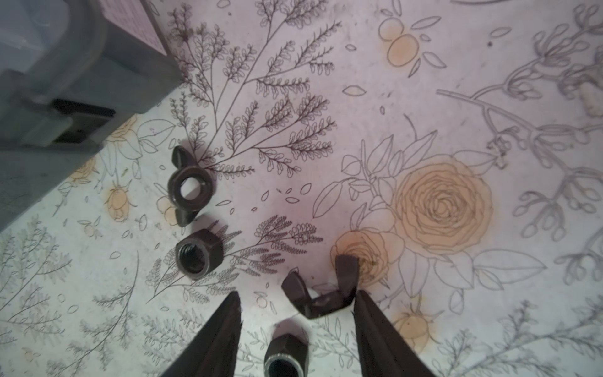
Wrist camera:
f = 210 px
* **the box at pixel (65, 65) ahead of fingertips along the tool axis:** 1.6 cm
* **pre-approach TCP alignment for the box at pixel (65, 65):** left 7.4 cm; up 8.9 cm
* **alignment offset from the tool axis to the hex nut at pixel (286, 356):** left 0.4 cm; down 2.6 cm
* **distance from fingertips to the winged nut at pixel (321, 294):** 1.8 cm
* **depth reading for the hex nut at pixel (286, 356):** 10.0 cm
